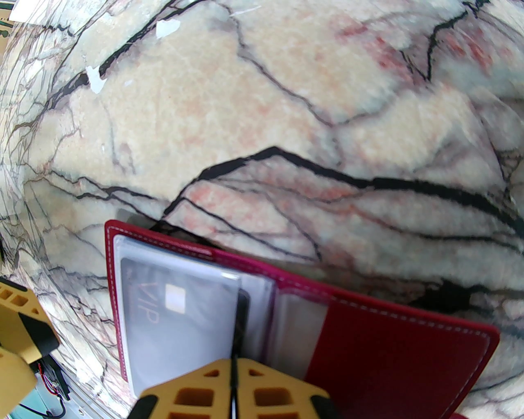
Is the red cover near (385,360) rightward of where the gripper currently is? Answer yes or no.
yes
